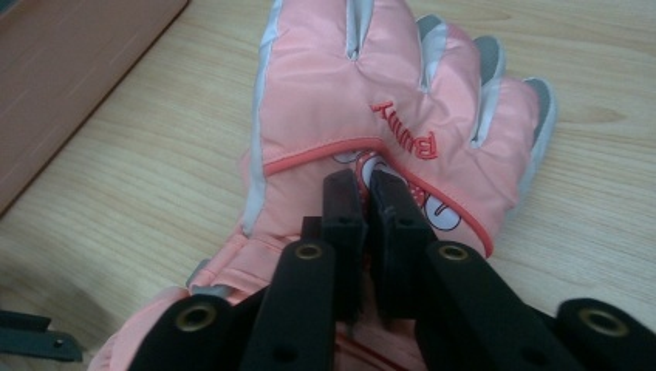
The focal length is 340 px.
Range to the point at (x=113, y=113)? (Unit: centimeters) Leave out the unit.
22.9

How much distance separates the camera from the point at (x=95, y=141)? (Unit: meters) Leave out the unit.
0.219

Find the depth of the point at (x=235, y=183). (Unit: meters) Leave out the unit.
0.189

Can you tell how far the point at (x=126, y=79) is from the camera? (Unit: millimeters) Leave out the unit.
242

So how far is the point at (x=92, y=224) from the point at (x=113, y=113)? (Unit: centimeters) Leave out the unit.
8.2

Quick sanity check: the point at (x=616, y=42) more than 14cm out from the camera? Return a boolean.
True

